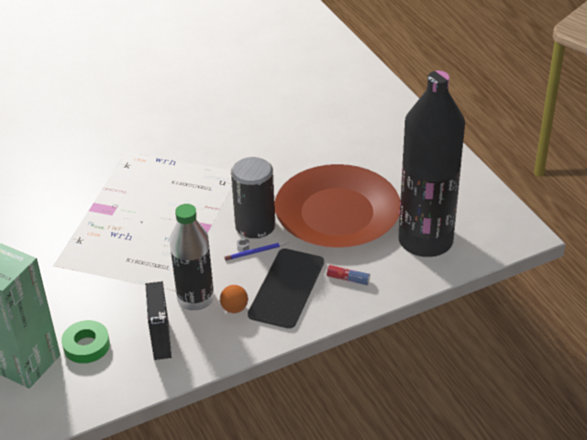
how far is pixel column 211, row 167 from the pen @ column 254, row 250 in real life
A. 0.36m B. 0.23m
B
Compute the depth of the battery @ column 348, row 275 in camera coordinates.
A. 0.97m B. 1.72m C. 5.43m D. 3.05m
B
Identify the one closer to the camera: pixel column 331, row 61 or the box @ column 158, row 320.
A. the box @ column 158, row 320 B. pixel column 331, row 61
A
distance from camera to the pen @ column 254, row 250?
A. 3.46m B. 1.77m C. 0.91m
B
